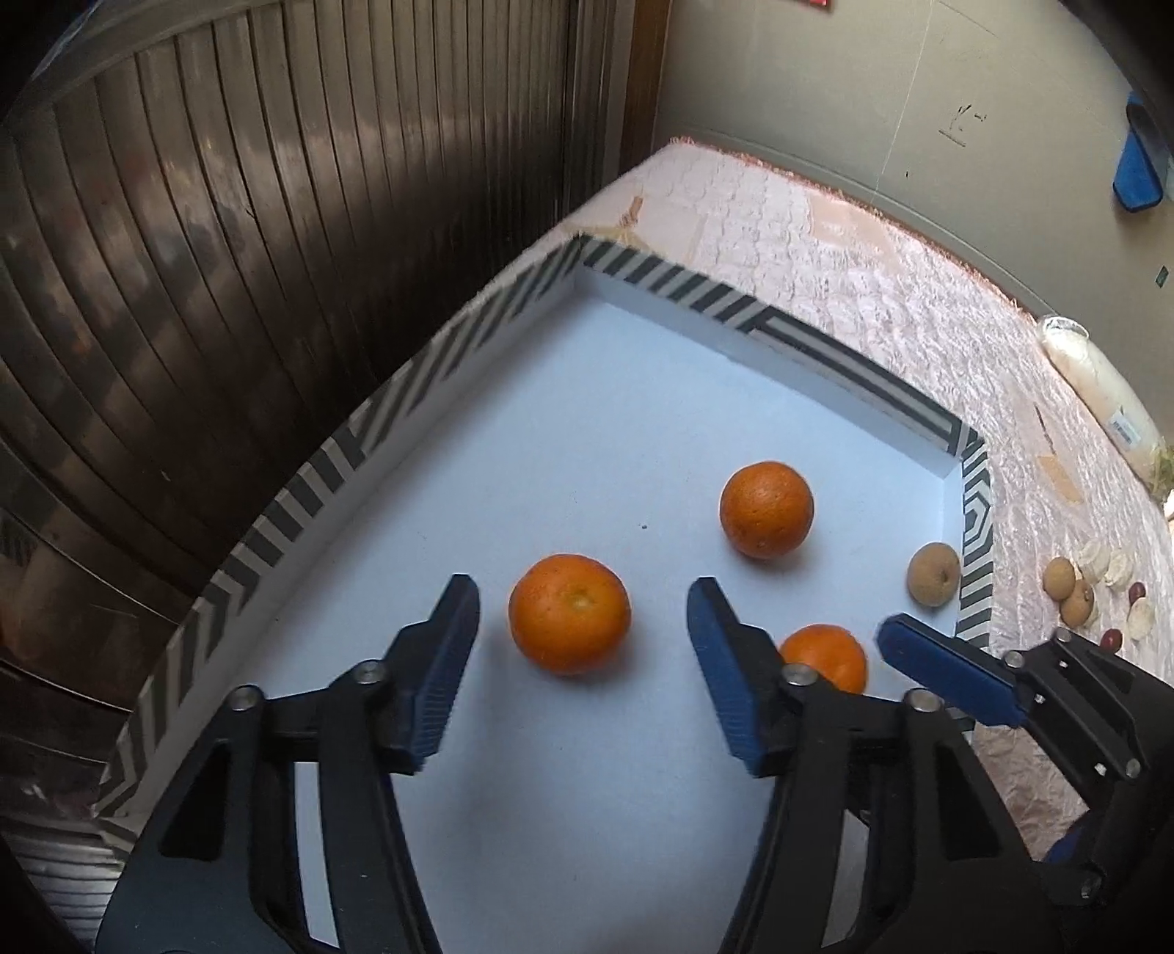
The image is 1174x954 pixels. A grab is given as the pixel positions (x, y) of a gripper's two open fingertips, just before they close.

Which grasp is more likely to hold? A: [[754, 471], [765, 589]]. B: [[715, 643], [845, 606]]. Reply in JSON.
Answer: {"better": "A", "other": "misses"}

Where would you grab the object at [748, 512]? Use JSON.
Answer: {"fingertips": [[698, 476], [809, 576]]}

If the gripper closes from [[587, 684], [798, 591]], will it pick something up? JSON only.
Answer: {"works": false, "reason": "finger_hits_object"}

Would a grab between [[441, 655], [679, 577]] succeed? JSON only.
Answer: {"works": true}

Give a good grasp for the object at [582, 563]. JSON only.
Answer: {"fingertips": [[480, 610], [657, 640]]}

